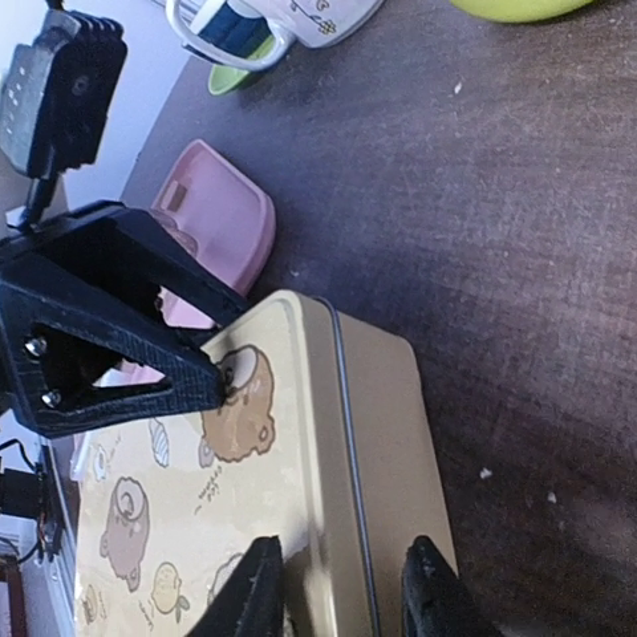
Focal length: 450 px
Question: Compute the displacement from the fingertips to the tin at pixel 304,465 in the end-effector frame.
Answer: 9 mm left; 18 mm up; 13 mm forward

